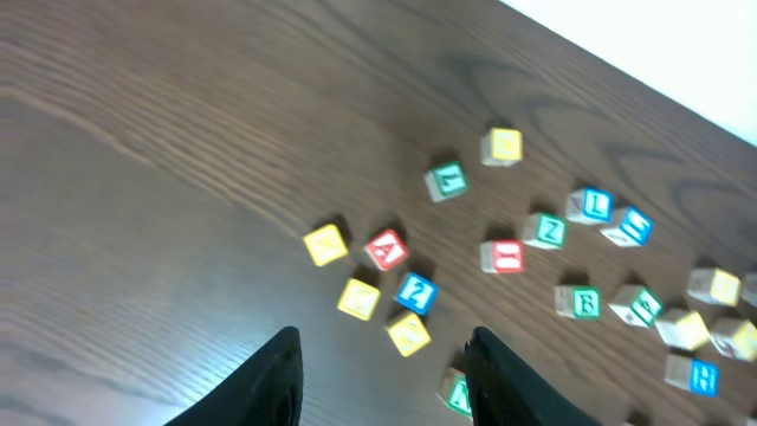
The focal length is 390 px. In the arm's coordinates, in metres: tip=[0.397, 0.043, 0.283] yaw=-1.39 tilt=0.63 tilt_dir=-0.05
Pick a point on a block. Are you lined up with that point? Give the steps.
Block: at (406, 329)
Going straight down, the gripper lands at: (330, 292)
Offset right in the picture ≈ 0.069 m
Offset up in the picture ≈ -0.032 m
Picture right, in the arm's axes = (cos(yaw), sin(yaw)) = (cos(-1.39), sin(-1.39)) = (0.180, -0.984)
Picture up, in the arm's axes = (-sin(yaw), cos(yaw)) = (0.984, 0.180)
Move = offset right × picture right + offset up × picture up = 0.069 × (0.180, -0.984) + (-0.032) × (0.984, 0.180) = (-0.019, -0.074) m
Target = tip + move = (0.397, 0.043) + (-0.019, -0.074) = (0.378, -0.031) m
Distance to move = √((-0.019)² + (-0.074)²) = 0.076 m
Lined up (within 0.02 m)? 0.076 ≥ 0.02, so no
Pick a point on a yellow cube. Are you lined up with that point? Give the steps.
Yellow cube: at (361, 295)
Going straight down, the gripper lands at: (330, 292)
Offset right in the picture ≈ 0.027 m
Offset up in the picture ≈ -0.001 m
Picture right, in the arm's axes = (cos(yaw), sin(yaw)) = (cos(-1.39), sin(-1.39)) = (0.180, -0.984)
Picture up, in the arm's axes = (-sin(yaw), cos(yaw)) = (0.984, 0.180)
Move = offset right × picture right + offset up × picture up = 0.027 × (0.180, -0.984) + (-0.001) × (0.984, 0.180) = (0.004, -0.027) m
Target = tip + move = (0.397, 0.043) + (0.004, -0.027) = (0.401, 0.016) m
Distance to move = √(0.004² + (-0.027)²) = 0.027 m
Lined up (within 0.02 m)? 0.027 ≥ 0.02, so no
